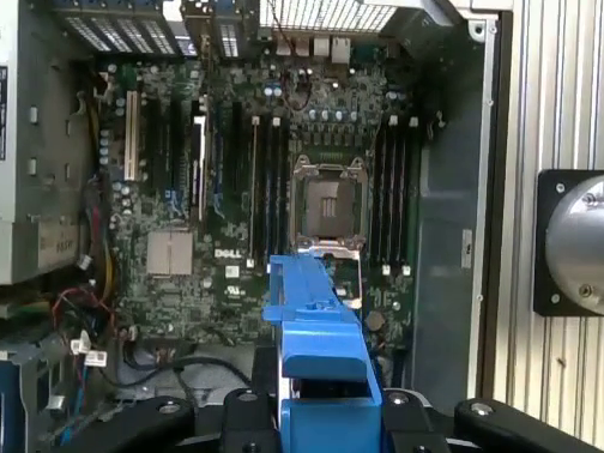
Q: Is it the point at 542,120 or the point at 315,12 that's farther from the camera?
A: point at 542,120
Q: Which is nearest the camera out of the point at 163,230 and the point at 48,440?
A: point at 48,440
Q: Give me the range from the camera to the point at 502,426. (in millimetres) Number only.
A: 108
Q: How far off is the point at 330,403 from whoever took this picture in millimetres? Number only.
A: 110
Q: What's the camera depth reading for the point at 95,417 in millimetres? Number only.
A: 442
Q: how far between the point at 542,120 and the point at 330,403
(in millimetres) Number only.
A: 514
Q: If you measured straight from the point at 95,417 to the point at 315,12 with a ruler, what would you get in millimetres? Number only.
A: 419
